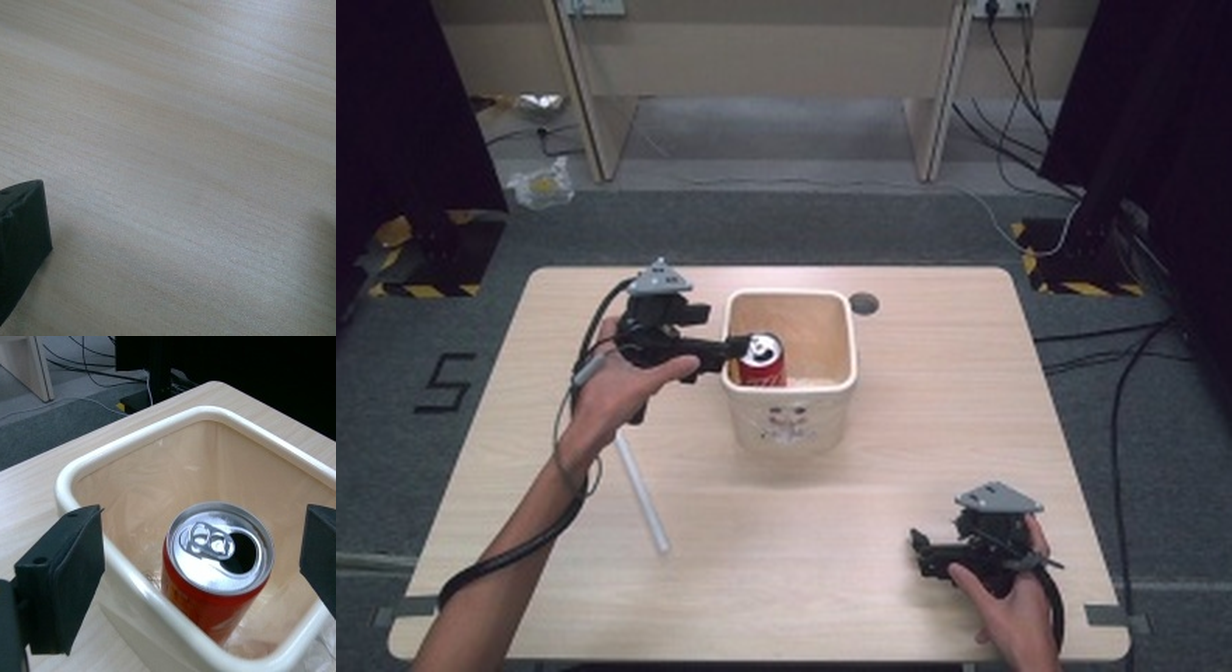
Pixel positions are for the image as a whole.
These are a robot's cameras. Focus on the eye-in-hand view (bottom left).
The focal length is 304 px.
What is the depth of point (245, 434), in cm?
23.9
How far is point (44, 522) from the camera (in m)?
0.334
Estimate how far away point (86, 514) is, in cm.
8.9
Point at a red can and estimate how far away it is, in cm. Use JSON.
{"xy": [219, 570], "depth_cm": 14.5}
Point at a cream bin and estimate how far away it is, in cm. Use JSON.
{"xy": [87, 465], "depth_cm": 18.5}
